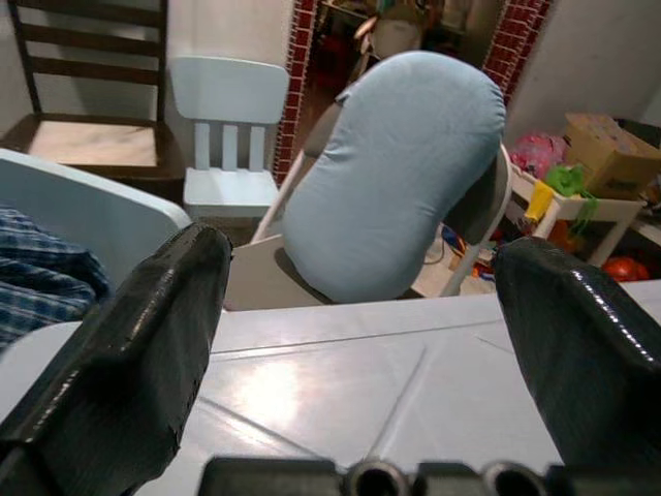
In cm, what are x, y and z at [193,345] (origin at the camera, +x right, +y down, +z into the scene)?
(-2.6, 1.9, 7.8)

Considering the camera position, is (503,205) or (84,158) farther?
(84,158)

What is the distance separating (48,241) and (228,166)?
1092 mm

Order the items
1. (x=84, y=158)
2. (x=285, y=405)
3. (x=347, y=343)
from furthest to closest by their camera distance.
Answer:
(x=84, y=158)
(x=347, y=343)
(x=285, y=405)

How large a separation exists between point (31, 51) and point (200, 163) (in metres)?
0.52

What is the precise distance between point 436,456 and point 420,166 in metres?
0.58

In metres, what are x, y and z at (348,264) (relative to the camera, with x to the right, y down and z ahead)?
(0.030, 0.034, 0.746)

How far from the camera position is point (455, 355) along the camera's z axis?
0.24 m

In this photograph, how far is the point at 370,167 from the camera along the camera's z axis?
75.3 centimetres

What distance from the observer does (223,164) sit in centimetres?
142.3

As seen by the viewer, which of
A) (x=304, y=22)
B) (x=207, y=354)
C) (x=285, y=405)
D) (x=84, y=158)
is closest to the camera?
(x=207, y=354)

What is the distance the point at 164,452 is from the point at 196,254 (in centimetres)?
3.5

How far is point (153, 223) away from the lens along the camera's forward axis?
49.8cm

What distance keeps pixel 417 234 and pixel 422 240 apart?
0.046ft

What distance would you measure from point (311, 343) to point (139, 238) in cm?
36.8

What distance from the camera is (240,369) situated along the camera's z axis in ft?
0.65

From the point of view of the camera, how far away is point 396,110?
0.75 m

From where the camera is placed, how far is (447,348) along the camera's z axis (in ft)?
0.80

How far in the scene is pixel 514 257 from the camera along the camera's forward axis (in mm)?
92

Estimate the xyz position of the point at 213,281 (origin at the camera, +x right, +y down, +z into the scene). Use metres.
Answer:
(-0.024, 0.008, 0.086)

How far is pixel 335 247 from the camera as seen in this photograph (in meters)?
0.76

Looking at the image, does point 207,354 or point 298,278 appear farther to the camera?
point 298,278

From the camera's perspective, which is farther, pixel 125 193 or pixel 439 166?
pixel 439 166
